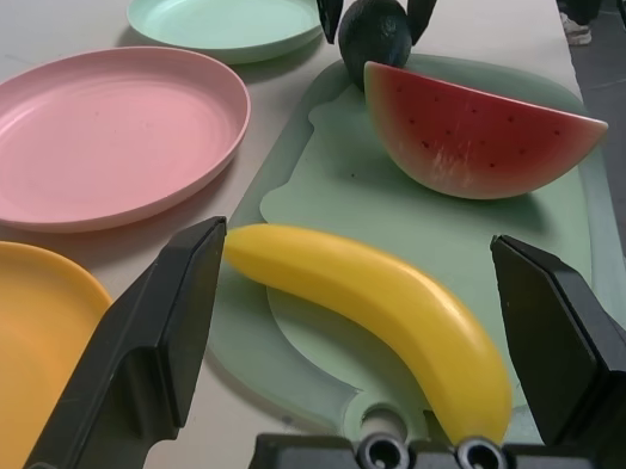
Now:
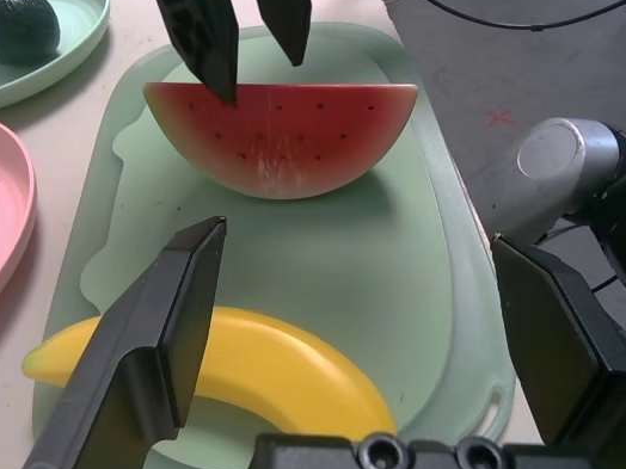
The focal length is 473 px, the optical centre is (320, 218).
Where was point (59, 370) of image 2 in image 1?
[248, 252]
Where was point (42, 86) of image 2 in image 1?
[265, 57]
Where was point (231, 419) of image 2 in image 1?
[359, 345]
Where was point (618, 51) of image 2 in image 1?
out of view
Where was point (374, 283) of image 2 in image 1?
hidden
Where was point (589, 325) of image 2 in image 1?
on the gripper
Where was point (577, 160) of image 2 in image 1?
out of view
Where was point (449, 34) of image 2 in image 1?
[606, 139]
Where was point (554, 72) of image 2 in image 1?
out of view
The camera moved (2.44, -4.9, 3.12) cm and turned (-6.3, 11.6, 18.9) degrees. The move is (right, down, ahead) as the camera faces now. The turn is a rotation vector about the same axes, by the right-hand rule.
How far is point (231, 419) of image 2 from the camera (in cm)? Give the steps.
Match in image 1: (359, 345)
Lens distortion: small
With the camera's turn undone = (359, 345) rotated by (6.3, -11.6, -18.9) degrees = (294, 288)
Shift in y = 288 - 419 = -131 px
Pixels from centre = 288 - 218 = 70 px
Depth = (focal length * move down - pixels from centre * move ahead) / shift = (473 * (-4.9) - 70 * 3.12) / (-131) = (-2317.7 - 218.4) / (-131) = -2536.1 / (-131) = 19.4 cm
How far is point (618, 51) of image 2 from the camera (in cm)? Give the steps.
Match in image 1: out of view, so can't triangulate
Depth by eye: about 172.9 cm
